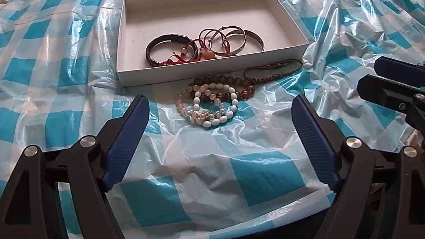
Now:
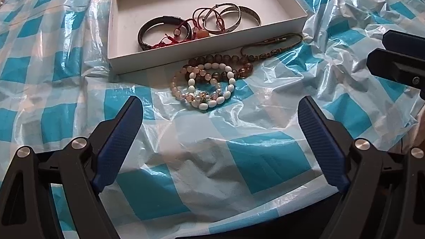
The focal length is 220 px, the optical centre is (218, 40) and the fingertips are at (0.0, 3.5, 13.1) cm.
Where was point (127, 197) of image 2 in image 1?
[131, 205]
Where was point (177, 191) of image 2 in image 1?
[181, 201]
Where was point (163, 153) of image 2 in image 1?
[169, 165]
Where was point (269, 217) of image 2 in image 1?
[265, 227]
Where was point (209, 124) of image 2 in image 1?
[212, 141]
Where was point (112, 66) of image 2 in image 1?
[119, 79]
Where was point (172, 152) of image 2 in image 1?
[177, 165]
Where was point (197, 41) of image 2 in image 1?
[204, 62]
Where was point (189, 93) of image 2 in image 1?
[194, 110]
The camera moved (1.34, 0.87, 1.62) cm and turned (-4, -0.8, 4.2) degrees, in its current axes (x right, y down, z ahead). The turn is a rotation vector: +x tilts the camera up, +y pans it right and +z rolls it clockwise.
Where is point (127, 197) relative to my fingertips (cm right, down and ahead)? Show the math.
In image 1: (131, 205)
Lens distortion: too large to triangulate
Depth ~ 15.2 cm
Right of the camera ~ -8.4 cm
Down from the camera ~ 14.6 cm
Offset = (right, down, depth) - fingertips = (-8.4, 14.6, 15.2) - (0.0, 3.5, 13.1) = (-8.4, 11.1, 2.1) cm
Between the fingers? no
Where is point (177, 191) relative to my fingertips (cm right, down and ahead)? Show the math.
In image 1: (181, 201)
Lens distortion: too large to triangulate
Depth ~ 15.0 cm
Right of the camera ~ -3.5 cm
Down from the camera ~ 12.7 cm
Offset = (right, down, depth) - fingertips = (-3.5, 12.7, 15.0) - (0.0, 3.5, 13.1) = (-3.5, 9.2, 1.9) cm
Between the fingers? no
